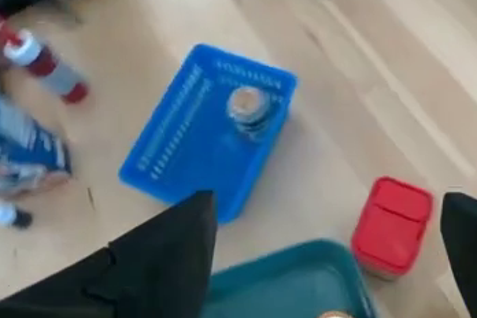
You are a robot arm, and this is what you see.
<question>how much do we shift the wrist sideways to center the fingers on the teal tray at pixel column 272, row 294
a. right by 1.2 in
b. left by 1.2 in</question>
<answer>b. left by 1.2 in</answer>
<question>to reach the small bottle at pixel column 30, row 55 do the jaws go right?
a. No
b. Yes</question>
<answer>a. No</answer>
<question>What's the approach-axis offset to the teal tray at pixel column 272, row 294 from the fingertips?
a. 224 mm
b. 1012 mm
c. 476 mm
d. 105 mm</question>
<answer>a. 224 mm</answer>
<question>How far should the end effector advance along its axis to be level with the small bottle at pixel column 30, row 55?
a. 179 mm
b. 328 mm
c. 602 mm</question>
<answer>b. 328 mm</answer>
